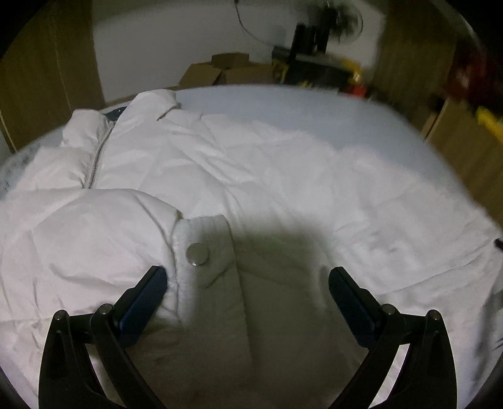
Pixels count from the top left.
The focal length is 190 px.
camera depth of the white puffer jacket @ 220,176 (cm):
16.5
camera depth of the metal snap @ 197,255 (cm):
11.5
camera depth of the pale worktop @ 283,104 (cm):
31.1
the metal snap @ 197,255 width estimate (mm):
15
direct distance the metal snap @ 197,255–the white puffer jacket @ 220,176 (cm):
7.6
